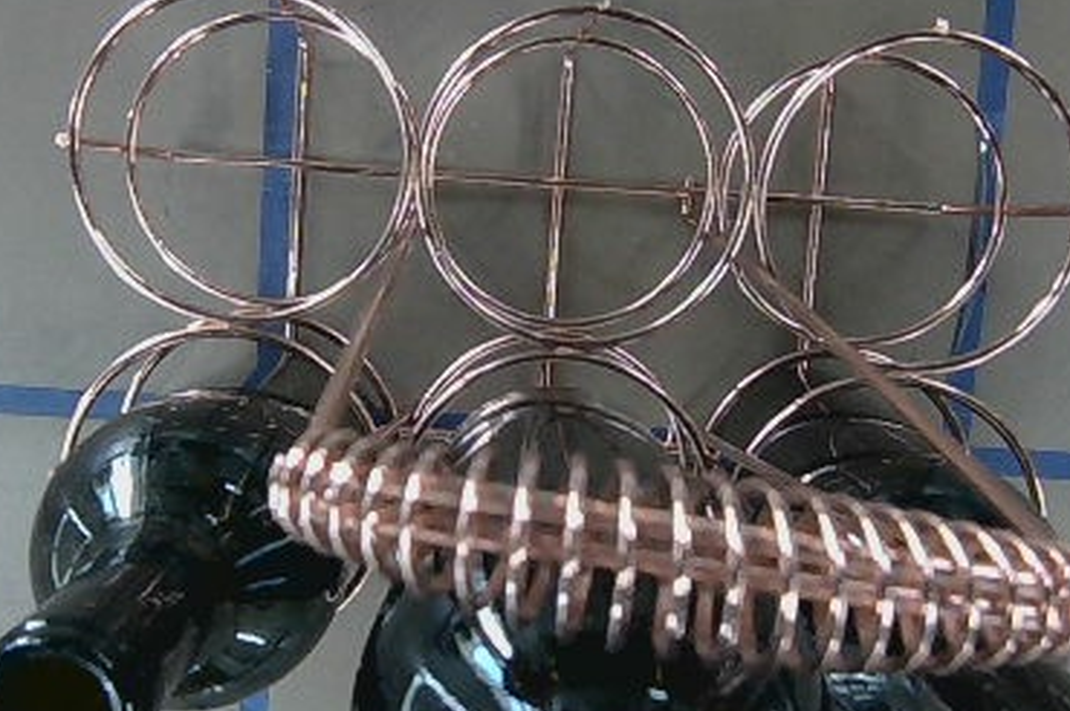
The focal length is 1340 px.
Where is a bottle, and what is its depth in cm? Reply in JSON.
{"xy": [180, 599], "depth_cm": 24.1}
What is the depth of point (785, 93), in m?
0.45
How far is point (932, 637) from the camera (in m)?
0.14
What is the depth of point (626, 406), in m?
0.46
